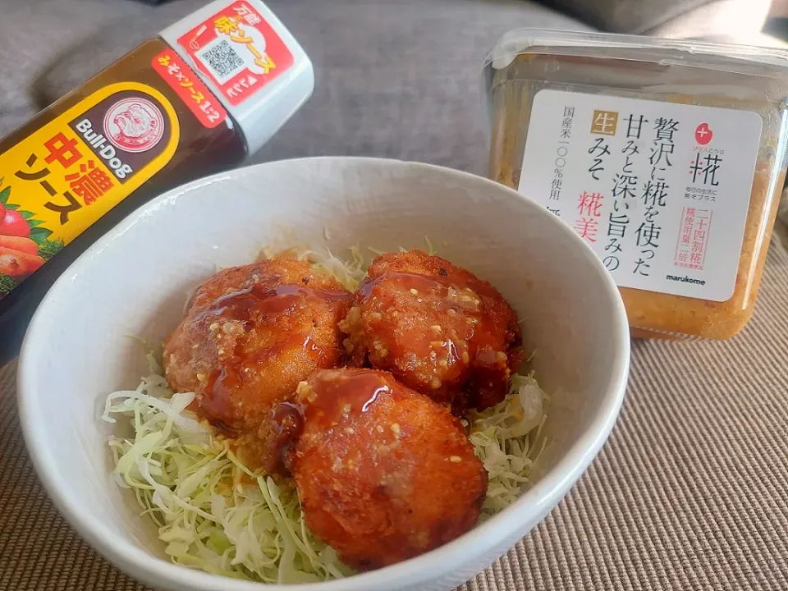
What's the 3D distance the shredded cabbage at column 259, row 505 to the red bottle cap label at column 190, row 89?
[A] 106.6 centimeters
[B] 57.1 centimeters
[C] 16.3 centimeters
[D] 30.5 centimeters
C
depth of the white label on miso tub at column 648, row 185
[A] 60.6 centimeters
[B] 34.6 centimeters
B
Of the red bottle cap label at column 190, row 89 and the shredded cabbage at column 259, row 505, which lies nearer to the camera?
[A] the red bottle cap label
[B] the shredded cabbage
B
